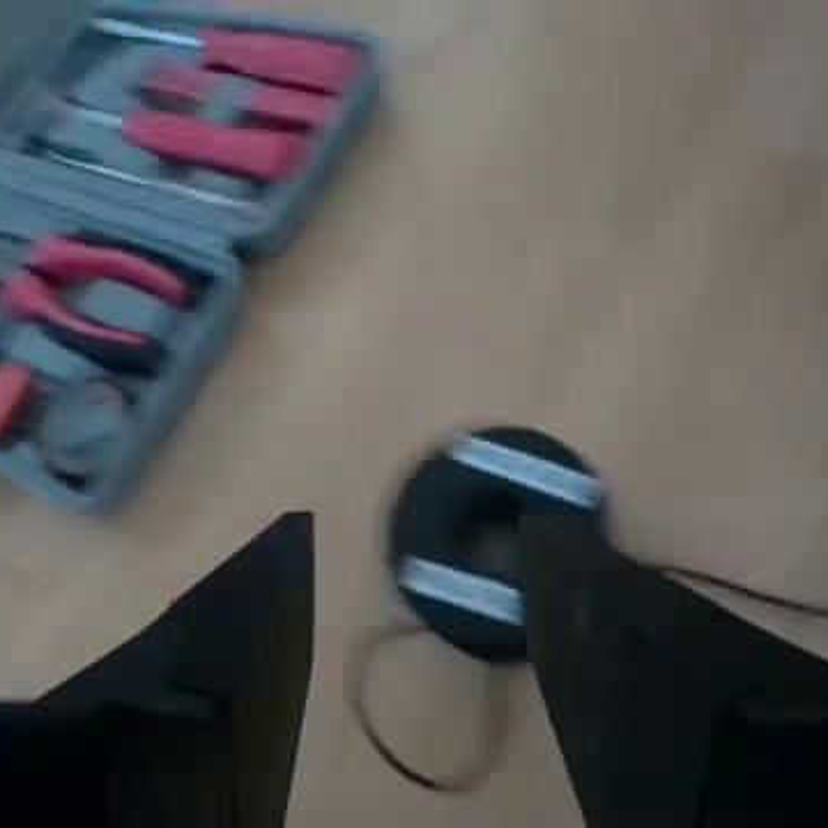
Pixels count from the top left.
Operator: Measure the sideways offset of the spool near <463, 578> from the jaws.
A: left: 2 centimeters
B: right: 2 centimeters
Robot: B: right: 2 centimeters
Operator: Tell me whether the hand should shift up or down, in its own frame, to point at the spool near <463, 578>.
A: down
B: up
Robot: A: down
